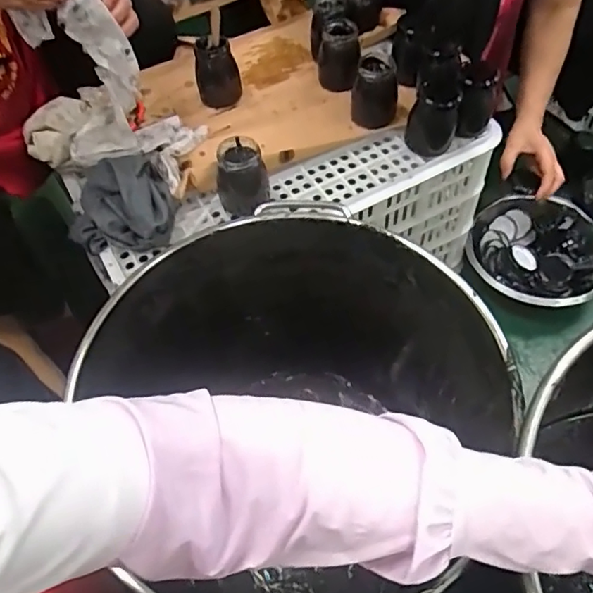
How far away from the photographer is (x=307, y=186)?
2.533 ft

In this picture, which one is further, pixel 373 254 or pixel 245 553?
pixel 373 254

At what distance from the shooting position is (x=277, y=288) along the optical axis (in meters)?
0.714

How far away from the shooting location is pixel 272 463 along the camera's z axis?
0.938 feet

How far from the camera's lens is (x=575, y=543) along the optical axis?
0.273m

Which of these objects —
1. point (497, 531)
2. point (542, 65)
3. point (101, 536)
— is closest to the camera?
point (101, 536)

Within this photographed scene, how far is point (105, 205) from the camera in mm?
714

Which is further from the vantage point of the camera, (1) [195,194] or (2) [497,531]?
(1) [195,194]

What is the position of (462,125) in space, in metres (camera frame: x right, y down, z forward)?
(0.236, -0.244, 0.782)

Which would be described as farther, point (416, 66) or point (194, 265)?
point (416, 66)

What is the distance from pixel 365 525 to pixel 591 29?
1082 mm

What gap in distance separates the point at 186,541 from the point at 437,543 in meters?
0.129

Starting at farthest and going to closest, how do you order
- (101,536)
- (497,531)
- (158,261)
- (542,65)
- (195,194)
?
(542,65)
(195,194)
(158,261)
(497,531)
(101,536)

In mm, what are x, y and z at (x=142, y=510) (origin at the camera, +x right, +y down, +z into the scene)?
(-71, 98, 253)

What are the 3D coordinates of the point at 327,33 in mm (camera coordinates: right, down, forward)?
(46, -397, 831)

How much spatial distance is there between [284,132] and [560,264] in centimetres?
55.0

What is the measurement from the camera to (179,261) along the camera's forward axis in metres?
0.615

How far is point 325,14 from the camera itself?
0.854 metres

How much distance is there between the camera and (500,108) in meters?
1.218

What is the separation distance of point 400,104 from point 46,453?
74.7cm

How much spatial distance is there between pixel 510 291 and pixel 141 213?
2.093 ft

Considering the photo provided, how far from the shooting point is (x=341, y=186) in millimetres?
768

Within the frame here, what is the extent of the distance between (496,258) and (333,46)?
18.39 inches
